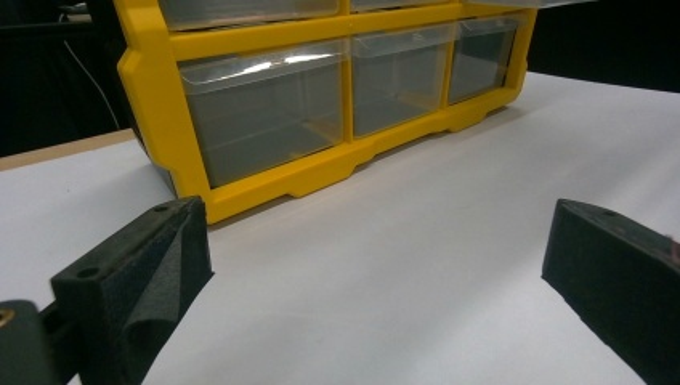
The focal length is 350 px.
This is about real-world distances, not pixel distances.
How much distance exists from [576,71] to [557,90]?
1.282 ft

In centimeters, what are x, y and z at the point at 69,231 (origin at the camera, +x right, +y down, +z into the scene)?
(-18.8, 2.7, 24.0)

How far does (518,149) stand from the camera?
331 mm

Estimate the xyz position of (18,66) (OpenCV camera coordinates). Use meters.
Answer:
(-0.972, -0.382, 1.046)

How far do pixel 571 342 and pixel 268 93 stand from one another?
8.46 inches

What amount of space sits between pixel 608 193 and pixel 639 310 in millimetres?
245

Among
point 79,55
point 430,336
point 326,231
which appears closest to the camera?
point 430,336

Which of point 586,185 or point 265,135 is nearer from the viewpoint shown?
point 265,135

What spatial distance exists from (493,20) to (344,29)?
6.97 inches

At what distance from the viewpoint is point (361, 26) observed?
244mm

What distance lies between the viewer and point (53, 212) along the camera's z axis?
0.854 feet

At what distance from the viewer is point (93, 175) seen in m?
0.31

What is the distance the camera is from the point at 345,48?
9.56 inches

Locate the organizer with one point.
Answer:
(265, 44)

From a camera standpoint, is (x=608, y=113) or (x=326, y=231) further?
(x=608, y=113)

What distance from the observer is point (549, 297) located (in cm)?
18.1

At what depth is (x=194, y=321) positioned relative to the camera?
0.17 metres

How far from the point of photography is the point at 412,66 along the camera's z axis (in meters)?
0.30
